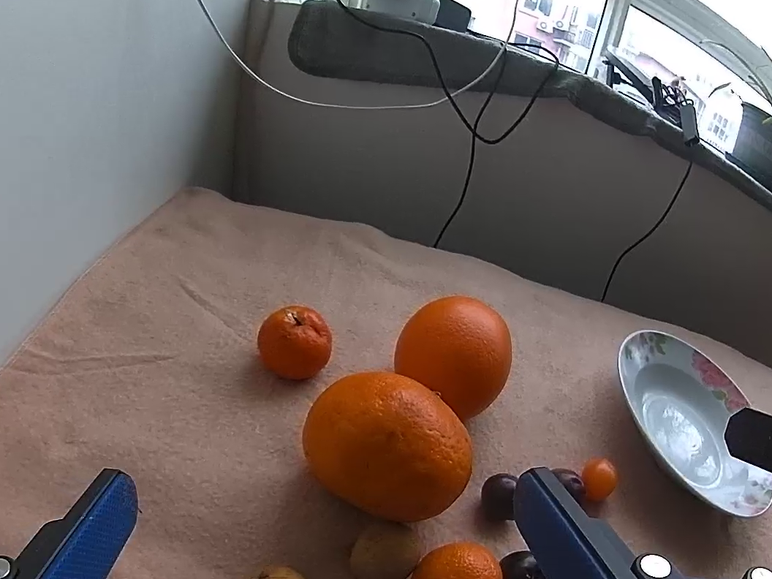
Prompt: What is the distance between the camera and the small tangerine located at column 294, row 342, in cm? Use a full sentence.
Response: The small tangerine located at column 294, row 342 is at a depth of 23.8 centimetres.

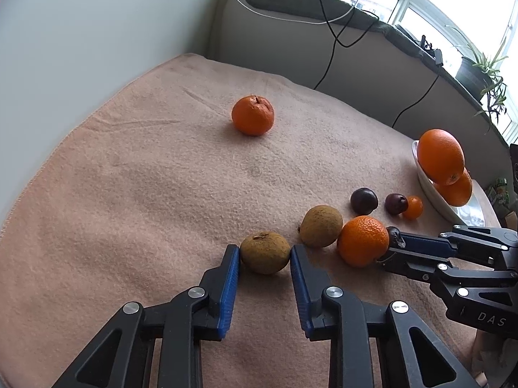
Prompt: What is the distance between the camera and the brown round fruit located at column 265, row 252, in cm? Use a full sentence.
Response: The brown round fruit located at column 265, row 252 is at a depth of 11.2 centimetres.

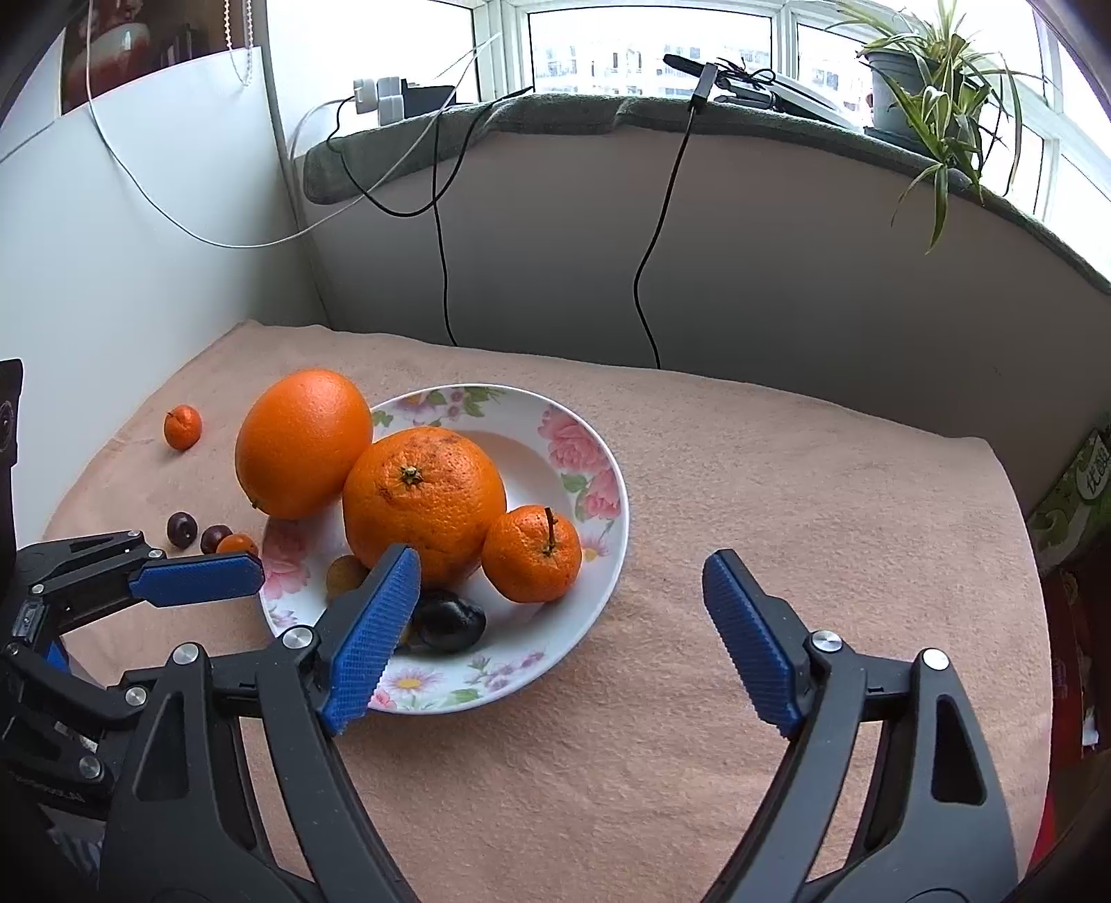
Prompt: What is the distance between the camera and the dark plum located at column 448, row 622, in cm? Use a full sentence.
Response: The dark plum located at column 448, row 622 is at a depth of 14.6 centimetres.

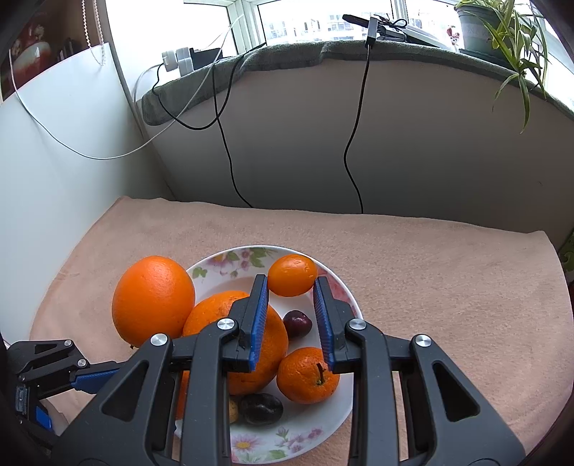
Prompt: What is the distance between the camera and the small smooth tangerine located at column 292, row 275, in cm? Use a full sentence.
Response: The small smooth tangerine located at column 292, row 275 is at a depth of 11.5 centimetres.

